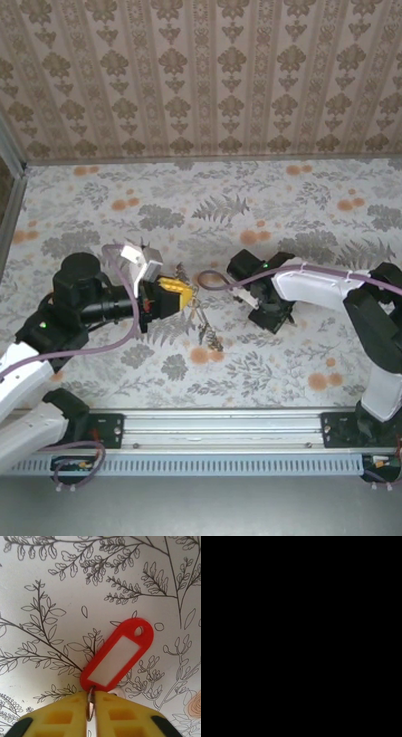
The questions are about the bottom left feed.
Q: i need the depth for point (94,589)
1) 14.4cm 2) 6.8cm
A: 2
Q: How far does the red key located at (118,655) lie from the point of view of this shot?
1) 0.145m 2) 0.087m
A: 2
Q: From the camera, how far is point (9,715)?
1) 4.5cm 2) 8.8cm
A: 2
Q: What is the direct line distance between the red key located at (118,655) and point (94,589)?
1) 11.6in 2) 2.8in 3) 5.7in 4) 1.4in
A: 4
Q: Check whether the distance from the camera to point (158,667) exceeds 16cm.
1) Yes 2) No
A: 2
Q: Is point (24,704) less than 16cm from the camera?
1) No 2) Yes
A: 2
